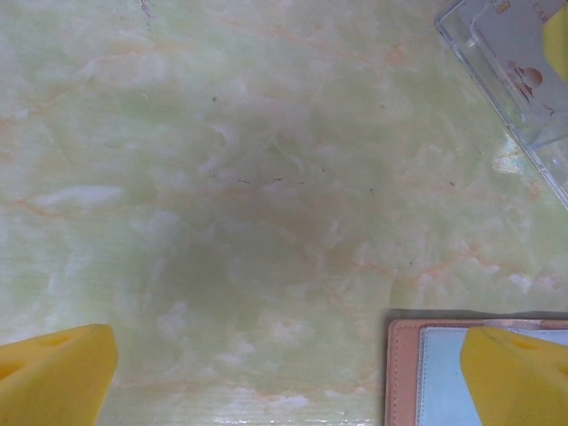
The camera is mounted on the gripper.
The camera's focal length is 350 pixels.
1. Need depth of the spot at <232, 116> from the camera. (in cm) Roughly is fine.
approx. 16 cm
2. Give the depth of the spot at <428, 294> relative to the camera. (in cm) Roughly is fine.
approx. 18 cm
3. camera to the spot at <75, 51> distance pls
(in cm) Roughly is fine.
approx. 14 cm
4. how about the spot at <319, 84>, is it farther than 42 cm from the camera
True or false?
false
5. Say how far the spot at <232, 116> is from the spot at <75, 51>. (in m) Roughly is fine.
approx. 0.07 m
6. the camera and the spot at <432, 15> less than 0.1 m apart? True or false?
false
